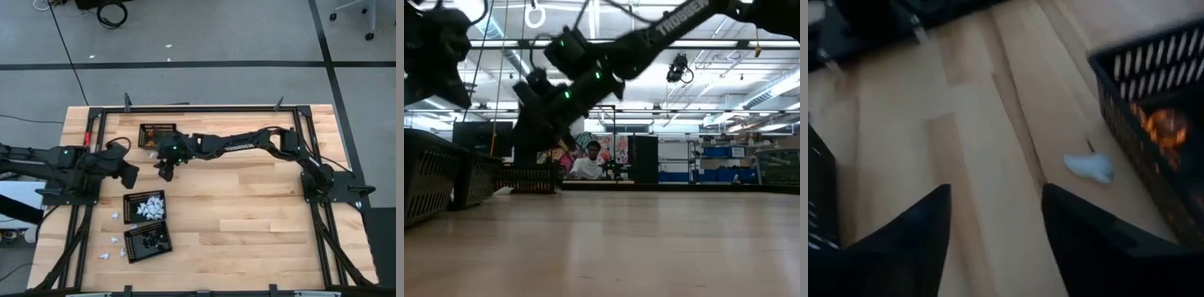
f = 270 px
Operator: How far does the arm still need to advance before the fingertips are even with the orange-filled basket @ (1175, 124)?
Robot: 8.2 centimetres
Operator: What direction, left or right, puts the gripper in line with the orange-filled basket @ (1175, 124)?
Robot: right
